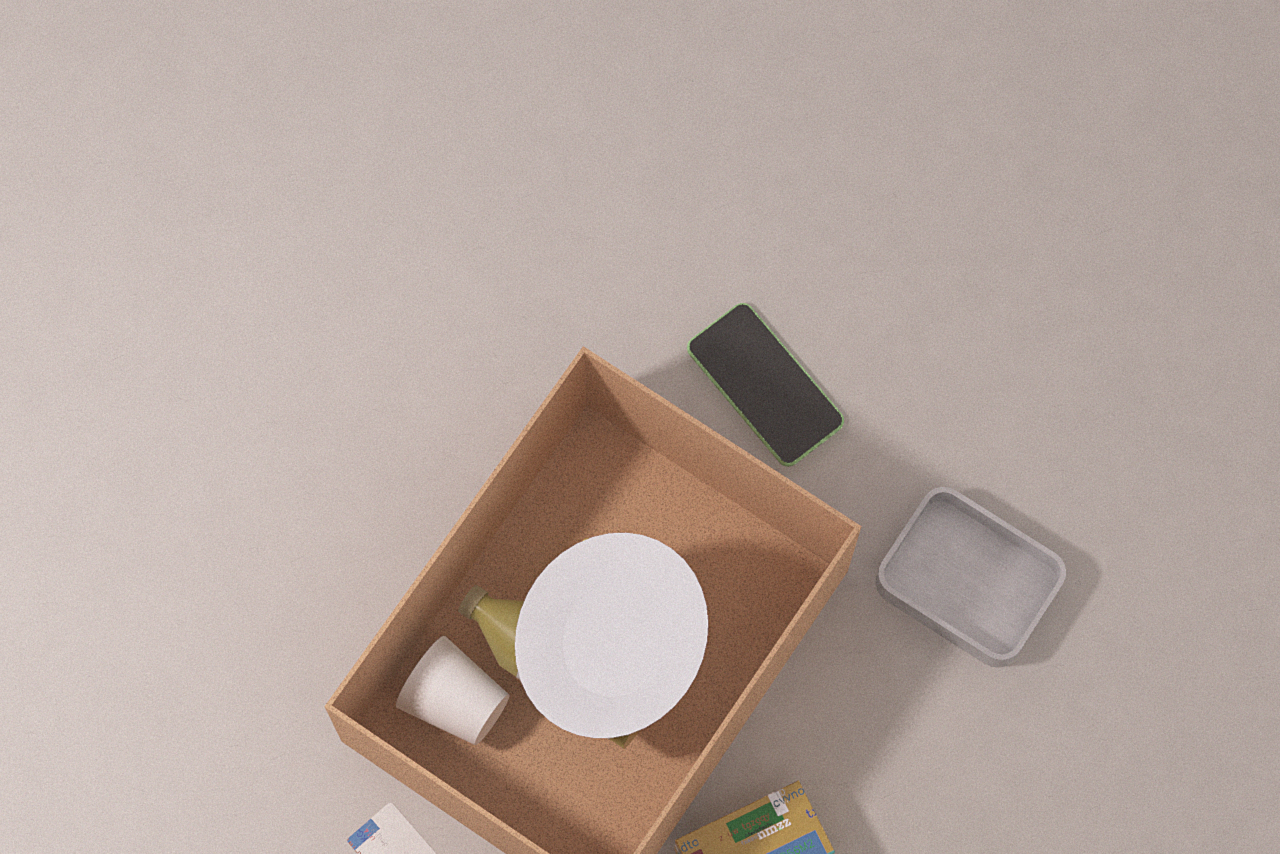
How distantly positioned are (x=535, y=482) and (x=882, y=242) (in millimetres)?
415

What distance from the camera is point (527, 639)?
269.6cm

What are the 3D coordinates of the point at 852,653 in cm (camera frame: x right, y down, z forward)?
(19.9, 21.2, 280.4)

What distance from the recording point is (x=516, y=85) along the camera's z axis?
296.4cm

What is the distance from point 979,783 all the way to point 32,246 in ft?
3.43

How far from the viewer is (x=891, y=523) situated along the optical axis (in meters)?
2.84

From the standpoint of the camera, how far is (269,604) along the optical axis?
9.233 ft

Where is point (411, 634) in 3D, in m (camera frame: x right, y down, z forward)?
(-0.210, 0.191, 2.752)

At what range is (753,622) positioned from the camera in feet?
9.21

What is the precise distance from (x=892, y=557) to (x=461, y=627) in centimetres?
41.0

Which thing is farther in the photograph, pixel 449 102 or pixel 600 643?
pixel 449 102

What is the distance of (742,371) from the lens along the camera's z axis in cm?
287.3

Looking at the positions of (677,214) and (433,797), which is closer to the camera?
(433,797)

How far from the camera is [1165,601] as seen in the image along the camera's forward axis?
282.0 cm

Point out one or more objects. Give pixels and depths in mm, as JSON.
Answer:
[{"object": "tray", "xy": [970, 577], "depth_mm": 2822}, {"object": "phone", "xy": [765, 384], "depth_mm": 2869}]

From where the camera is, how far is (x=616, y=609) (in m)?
2.68

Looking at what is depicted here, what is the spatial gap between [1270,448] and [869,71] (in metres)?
0.54
